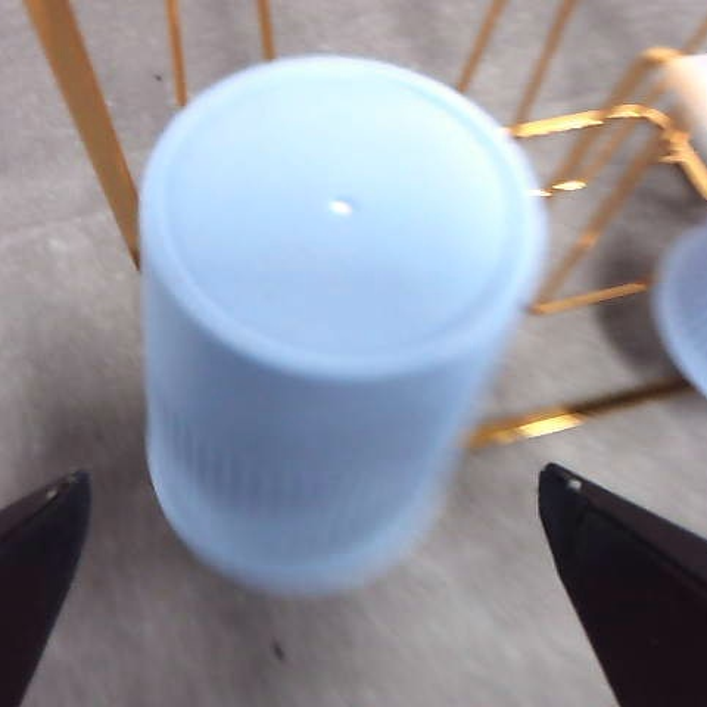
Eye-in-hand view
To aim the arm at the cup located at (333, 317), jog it zero centimetres to the right and four centimetres up.
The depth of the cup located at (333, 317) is nine centimetres.
